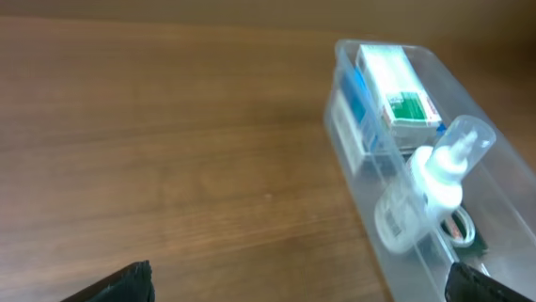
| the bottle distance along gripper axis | 14 cm |
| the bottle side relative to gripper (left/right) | right |
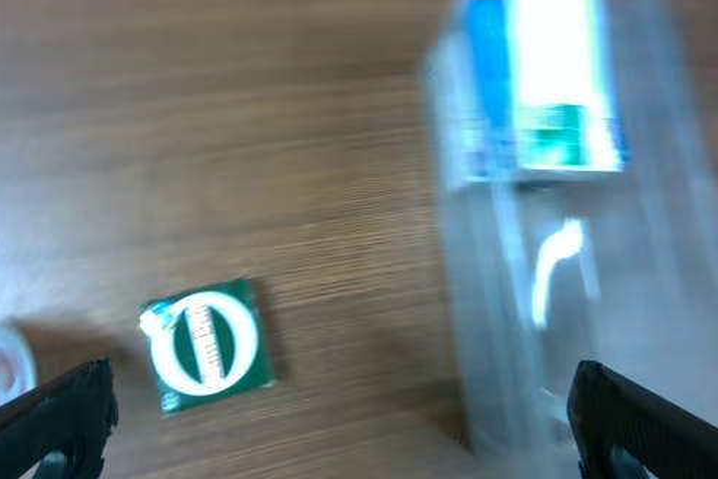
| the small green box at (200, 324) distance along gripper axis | 14 cm |
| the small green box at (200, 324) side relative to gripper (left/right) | left |
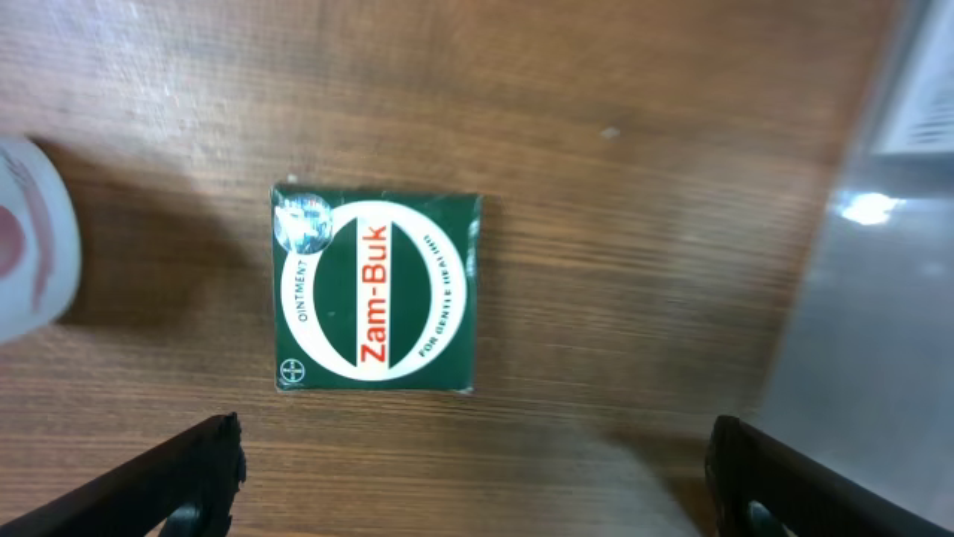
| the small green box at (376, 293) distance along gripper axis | 6 cm |
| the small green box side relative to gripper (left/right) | left |
